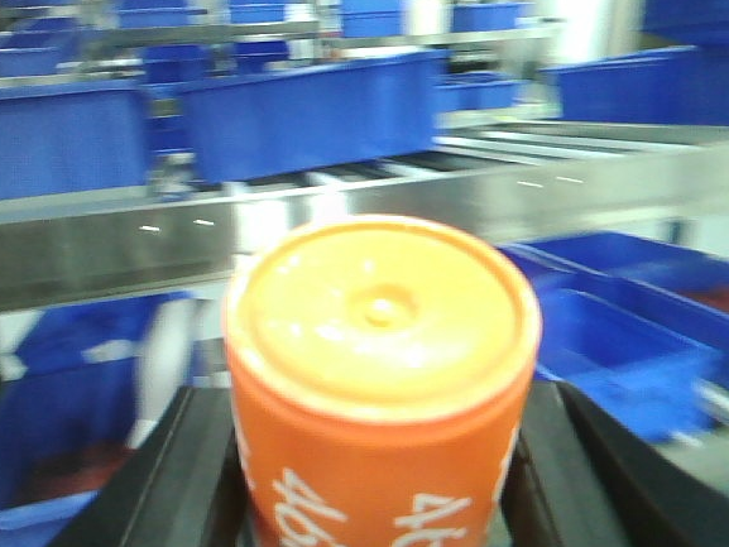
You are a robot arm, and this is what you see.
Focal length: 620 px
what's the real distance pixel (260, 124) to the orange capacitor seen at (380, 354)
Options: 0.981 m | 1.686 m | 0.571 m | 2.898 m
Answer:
0.981 m
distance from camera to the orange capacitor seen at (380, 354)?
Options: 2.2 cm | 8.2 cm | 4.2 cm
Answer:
8.2 cm
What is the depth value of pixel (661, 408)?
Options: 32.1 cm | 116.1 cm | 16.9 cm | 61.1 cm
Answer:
116.1 cm
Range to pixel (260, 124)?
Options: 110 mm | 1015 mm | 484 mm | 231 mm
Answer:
1015 mm
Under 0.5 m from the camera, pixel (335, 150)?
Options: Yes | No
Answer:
No
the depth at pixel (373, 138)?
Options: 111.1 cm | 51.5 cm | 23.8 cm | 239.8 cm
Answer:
111.1 cm
